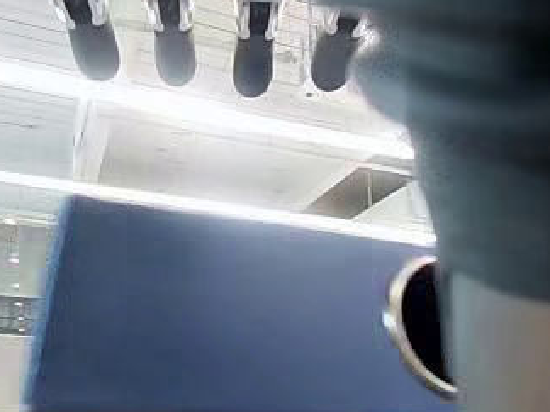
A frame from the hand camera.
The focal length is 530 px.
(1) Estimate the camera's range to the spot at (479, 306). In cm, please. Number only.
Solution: 7.1
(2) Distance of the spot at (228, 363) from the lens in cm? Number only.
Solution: 15.7
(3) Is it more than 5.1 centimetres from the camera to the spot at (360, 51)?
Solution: yes
